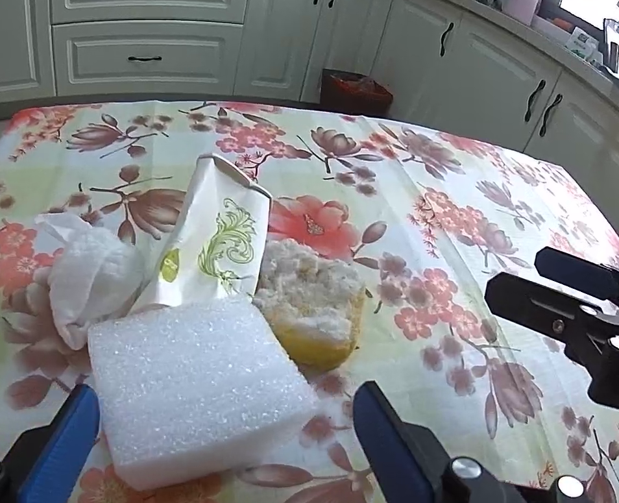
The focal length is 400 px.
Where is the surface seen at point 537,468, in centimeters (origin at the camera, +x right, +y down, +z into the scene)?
(15.1, 12.6, 19.4)

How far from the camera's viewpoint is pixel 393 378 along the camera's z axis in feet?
0.695

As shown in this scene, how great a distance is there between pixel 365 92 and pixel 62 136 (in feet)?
4.412

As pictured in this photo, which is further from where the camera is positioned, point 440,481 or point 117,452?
point 117,452

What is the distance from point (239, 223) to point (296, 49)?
1.522 m

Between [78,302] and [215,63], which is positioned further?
[215,63]

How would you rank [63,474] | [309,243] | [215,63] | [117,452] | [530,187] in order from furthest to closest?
[215,63] > [530,187] > [309,243] > [117,452] > [63,474]

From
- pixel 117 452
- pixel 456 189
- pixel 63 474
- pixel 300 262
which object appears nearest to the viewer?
pixel 63 474

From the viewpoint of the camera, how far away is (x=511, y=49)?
3.045 feet

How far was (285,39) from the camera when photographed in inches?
56.77

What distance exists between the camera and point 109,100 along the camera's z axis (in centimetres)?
139.5

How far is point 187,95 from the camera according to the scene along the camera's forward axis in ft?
4.914

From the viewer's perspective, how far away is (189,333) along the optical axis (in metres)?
0.128

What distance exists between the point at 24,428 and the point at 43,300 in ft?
0.245

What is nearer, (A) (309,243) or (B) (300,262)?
(B) (300,262)

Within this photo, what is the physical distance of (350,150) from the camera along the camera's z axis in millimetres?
376

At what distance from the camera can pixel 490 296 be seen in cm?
16.3

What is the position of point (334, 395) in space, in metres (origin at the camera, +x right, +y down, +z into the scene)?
(0.015, 0.072, 0.194)

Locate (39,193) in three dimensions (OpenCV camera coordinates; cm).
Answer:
(-18.7, -4.6, 23.4)

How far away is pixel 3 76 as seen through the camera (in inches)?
44.63

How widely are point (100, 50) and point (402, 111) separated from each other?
46.41 inches

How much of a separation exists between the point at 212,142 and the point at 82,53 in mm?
1348

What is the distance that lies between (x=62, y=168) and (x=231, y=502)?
26.1 cm
